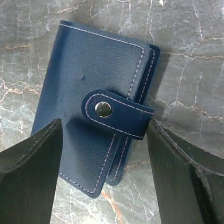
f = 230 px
Does the snap strap at x=117, y=113 measure wider than 1.3 in across? (Y/N)
=> N
